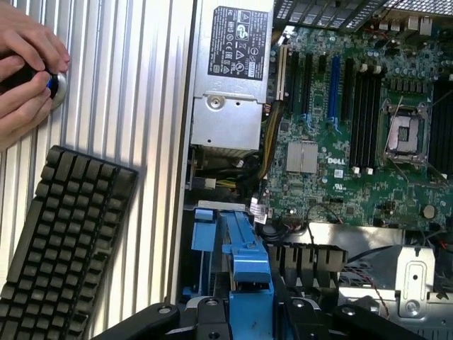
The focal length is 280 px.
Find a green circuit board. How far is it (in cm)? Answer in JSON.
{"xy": [409, 187], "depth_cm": 41.3}
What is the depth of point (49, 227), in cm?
37.1
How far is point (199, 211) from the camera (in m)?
0.258
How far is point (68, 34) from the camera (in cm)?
40.7
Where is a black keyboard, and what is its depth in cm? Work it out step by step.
Pixel: (74, 219)
Opposite edges: (19, 238), (104, 267)
Apparent span = sqrt((104 - 19)^2 + (267 - 238)^2) = 90 px
Physical span: about 11.9 cm
Distance from the camera = focal length * physical span / apparent span = 280 * 11.9 / 90 = 37.0 cm
